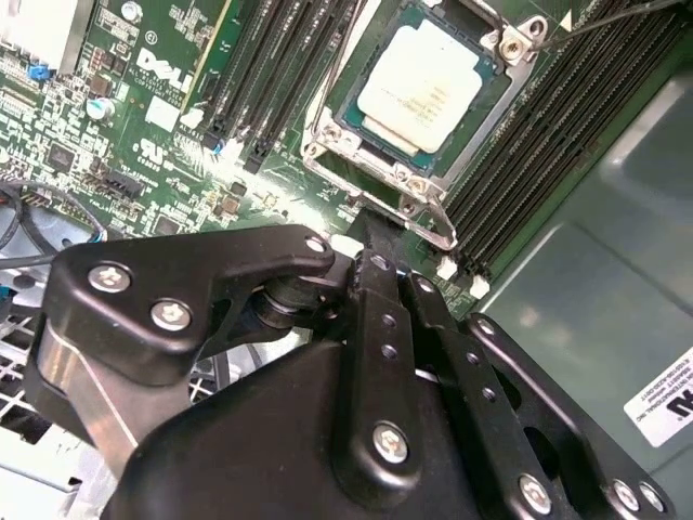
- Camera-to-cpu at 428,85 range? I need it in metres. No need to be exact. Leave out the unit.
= 0.18
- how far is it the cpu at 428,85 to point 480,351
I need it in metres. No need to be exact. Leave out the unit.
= 0.12
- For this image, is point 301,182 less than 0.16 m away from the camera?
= no
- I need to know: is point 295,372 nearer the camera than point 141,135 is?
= yes
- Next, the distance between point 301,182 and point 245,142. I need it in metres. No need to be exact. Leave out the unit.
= 0.03
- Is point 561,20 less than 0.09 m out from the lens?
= no
